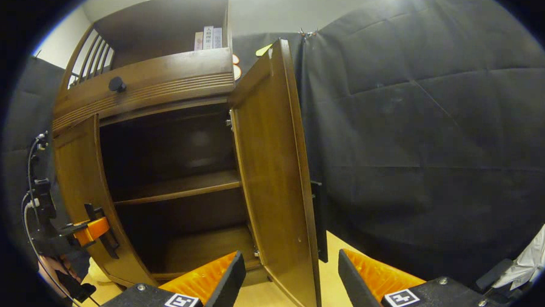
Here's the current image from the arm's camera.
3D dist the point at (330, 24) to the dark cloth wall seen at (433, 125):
98.9 centimetres
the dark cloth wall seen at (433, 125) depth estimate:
48.7 centimetres
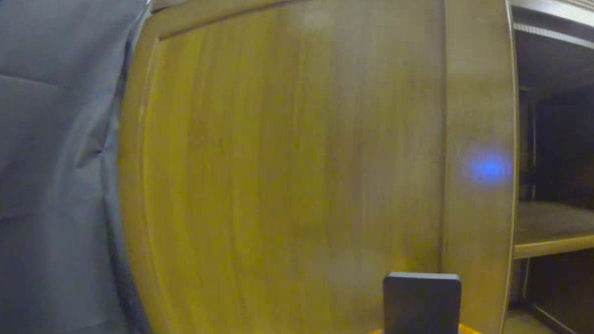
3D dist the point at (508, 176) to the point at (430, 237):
5.3 centimetres
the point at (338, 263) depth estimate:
16.4 centimetres
